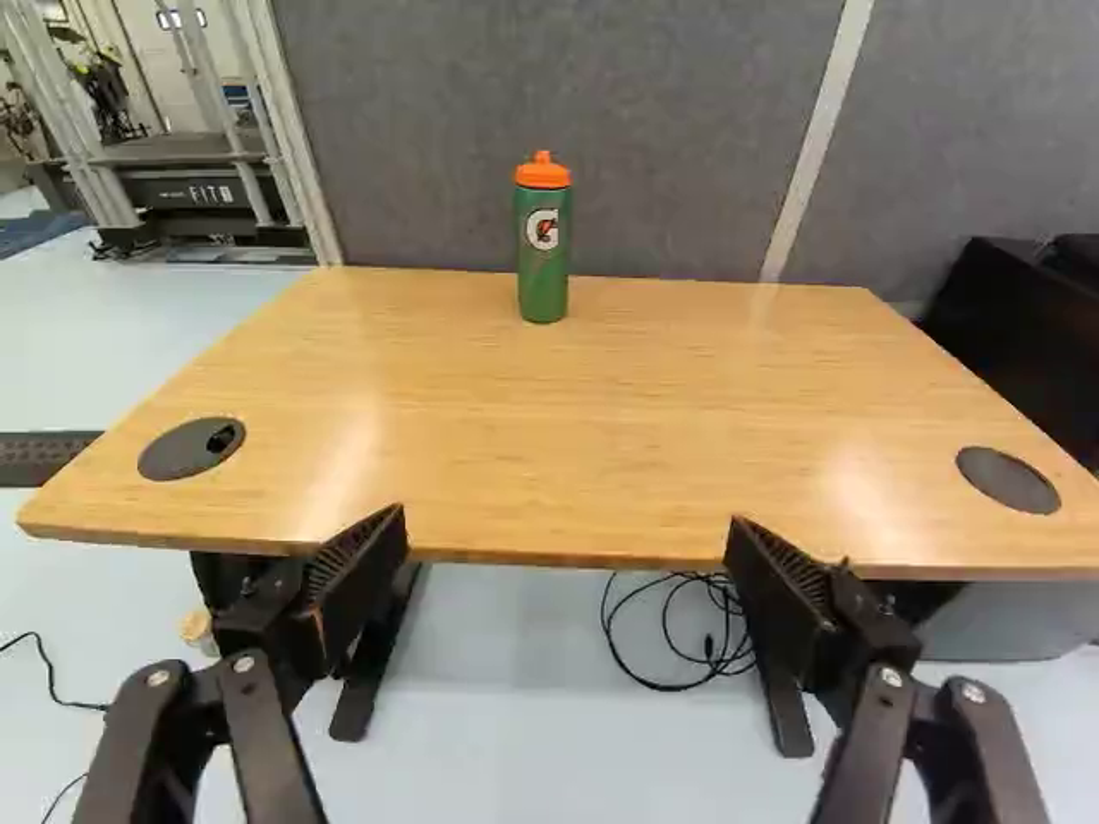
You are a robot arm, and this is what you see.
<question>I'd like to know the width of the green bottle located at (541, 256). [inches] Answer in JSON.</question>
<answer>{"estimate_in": 2.7}</answer>
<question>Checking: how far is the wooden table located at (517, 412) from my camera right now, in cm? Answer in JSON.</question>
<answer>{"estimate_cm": 46.0}</answer>
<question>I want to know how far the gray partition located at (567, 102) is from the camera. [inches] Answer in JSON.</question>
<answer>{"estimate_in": 25.0}</answer>
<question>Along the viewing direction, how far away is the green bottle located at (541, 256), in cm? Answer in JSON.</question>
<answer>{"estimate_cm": 56.0}</answer>
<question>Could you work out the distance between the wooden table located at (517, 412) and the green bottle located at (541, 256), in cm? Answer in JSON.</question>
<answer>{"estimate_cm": 24.1}</answer>
